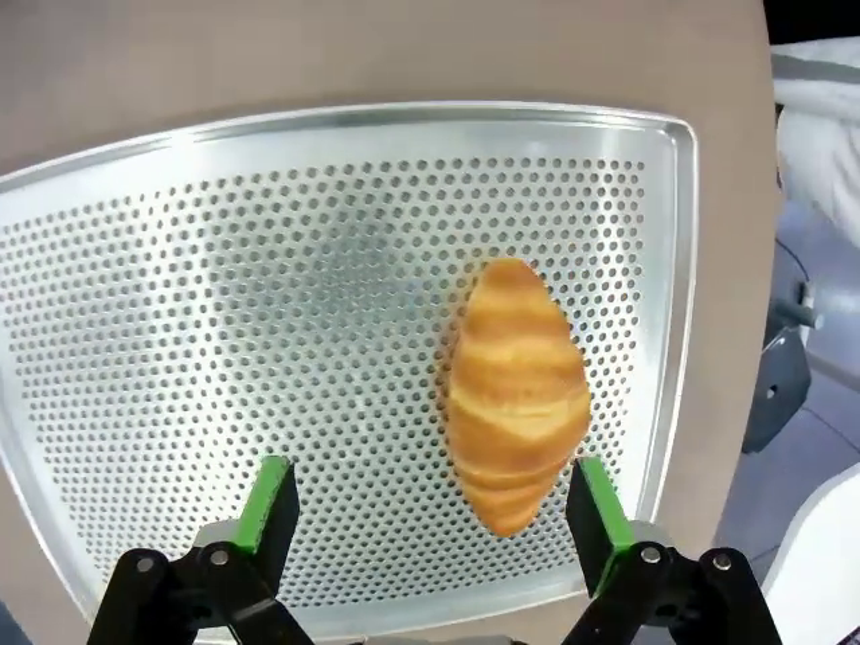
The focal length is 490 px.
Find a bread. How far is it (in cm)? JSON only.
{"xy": [515, 390], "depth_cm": 20.3}
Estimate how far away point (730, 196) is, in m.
0.24
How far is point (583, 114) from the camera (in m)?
0.21
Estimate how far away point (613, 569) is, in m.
0.09
